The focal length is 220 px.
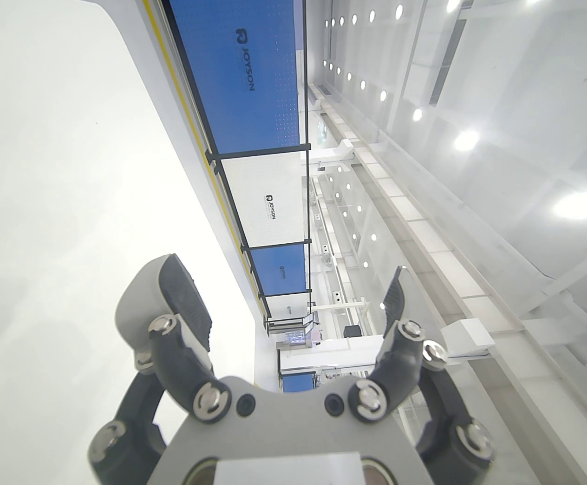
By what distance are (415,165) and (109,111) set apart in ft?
16.337

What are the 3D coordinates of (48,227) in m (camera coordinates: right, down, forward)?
(-0.215, -0.014, 0.176)

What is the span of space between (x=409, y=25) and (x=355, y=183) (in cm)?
312.4

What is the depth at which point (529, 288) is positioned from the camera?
267.3 centimetres

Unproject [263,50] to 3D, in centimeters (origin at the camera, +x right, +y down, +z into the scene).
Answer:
(-24.3, -153.6, 175.5)

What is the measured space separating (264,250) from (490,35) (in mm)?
4034

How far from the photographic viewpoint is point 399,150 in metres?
4.653

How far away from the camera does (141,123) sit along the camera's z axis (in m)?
0.328

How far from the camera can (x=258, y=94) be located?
1948mm

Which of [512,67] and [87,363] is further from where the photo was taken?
[512,67]

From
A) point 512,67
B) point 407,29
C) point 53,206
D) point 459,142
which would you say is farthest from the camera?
point 407,29

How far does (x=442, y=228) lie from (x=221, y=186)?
12.621 feet

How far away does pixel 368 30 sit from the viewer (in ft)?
16.885

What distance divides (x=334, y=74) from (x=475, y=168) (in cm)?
620.2

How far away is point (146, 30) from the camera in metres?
1.373

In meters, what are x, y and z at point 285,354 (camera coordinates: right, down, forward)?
(-0.162, 2.337, 4.245)

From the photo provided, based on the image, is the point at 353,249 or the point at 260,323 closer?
the point at 260,323

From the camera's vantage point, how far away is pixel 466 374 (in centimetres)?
335.5

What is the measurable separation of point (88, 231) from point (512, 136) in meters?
3.964

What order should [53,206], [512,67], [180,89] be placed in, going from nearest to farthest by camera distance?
[53,206], [180,89], [512,67]

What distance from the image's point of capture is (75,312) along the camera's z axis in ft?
0.619

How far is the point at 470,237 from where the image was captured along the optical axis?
3.396m
